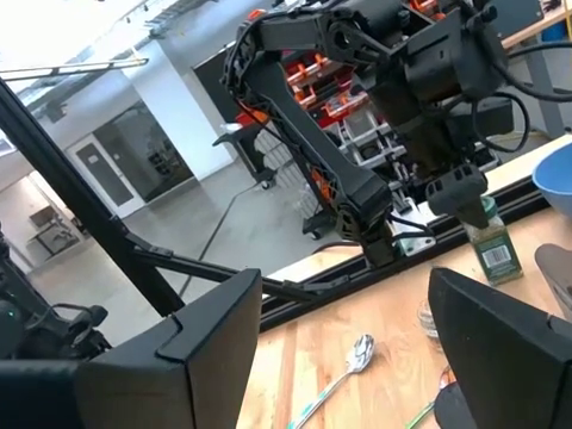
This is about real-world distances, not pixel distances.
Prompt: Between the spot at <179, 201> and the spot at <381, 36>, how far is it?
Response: Around 518.2 centimeters, point to point.

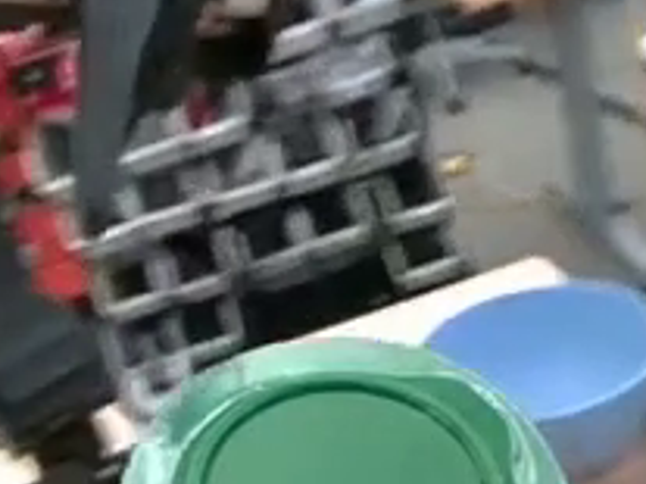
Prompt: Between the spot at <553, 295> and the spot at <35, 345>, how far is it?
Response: Around 32.7 centimeters, point to point.

